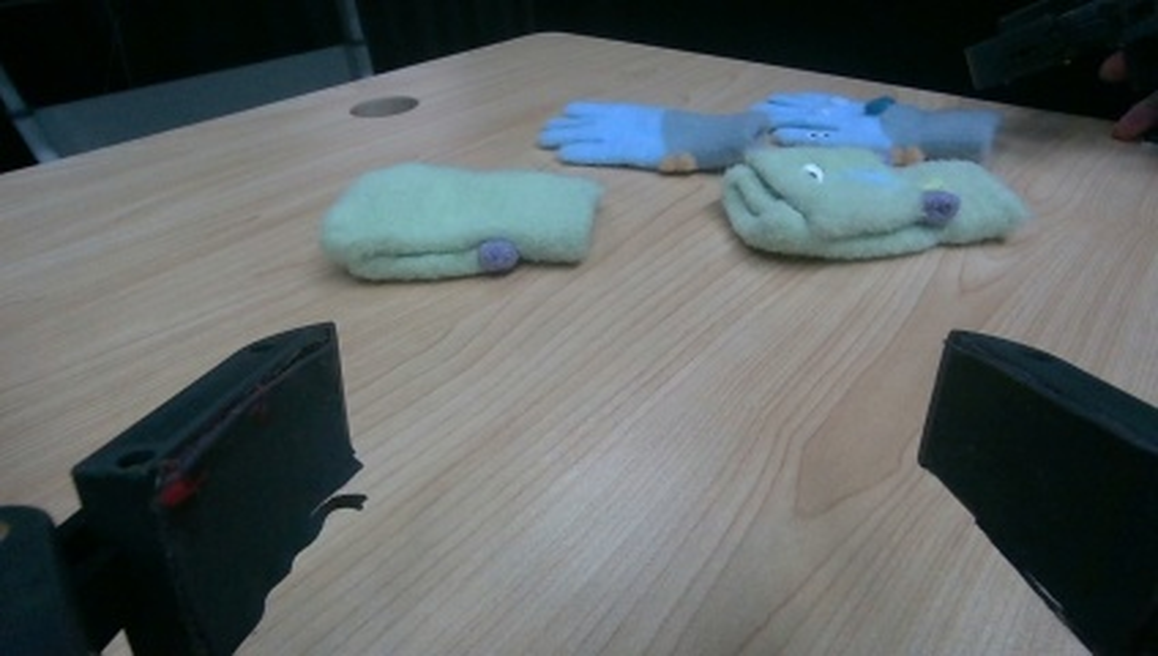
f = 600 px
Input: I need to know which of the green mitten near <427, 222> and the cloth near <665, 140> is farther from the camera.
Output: The cloth
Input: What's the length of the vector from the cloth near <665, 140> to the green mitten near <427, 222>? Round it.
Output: Approx. 15 cm
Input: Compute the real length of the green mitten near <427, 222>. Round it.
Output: Approx. 11 cm
